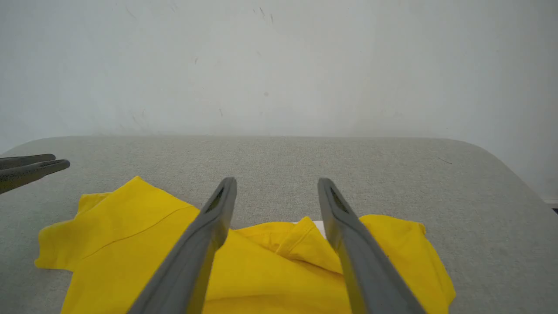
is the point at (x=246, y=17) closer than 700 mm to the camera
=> Yep
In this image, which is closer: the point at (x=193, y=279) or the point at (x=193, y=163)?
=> The point at (x=193, y=279) sits closer.
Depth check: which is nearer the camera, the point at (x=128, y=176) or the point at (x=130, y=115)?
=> The point at (x=128, y=176) is nearer the lens.
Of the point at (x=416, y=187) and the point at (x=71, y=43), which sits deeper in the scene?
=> It would be the point at (x=71, y=43).
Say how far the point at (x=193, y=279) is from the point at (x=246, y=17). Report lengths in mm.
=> ~509 mm
